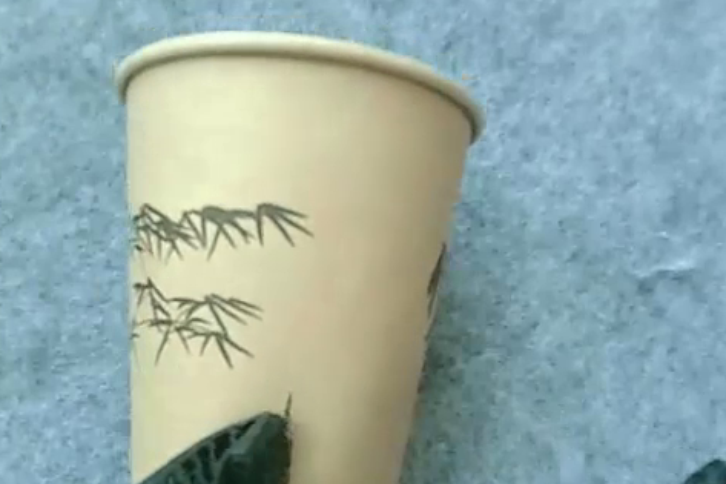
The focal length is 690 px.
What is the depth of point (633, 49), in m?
0.170
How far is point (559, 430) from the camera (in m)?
0.166
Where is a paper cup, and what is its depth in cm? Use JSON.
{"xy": [295, 162], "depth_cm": 11.3}
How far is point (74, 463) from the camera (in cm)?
15.9
